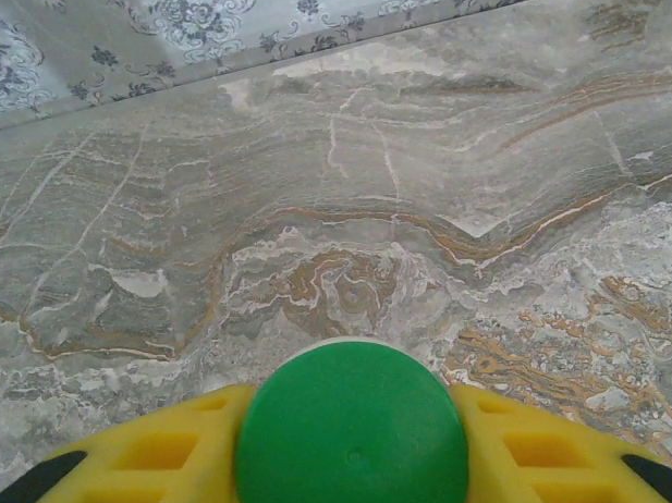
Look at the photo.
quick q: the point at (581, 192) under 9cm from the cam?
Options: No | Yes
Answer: No
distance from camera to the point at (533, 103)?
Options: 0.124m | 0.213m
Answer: 0.213m
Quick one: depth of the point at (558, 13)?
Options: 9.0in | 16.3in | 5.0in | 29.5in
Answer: 9.0in
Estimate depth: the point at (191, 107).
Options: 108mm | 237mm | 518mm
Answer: 237mm
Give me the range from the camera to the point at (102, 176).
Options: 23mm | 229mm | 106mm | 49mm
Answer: 229mm
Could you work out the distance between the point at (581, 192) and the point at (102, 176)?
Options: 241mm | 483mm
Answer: 241mm
